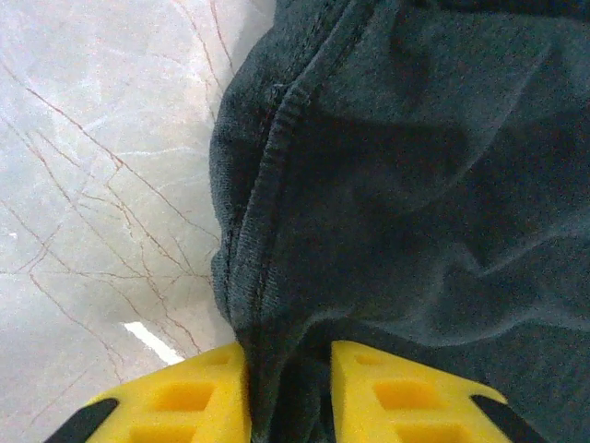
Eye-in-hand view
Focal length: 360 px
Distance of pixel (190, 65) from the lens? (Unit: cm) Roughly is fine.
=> 8 centimetres
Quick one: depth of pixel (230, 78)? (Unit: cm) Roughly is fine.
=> 8 centimetres
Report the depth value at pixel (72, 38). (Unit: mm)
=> 70 millimetres
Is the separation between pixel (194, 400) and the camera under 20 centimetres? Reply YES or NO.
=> YES
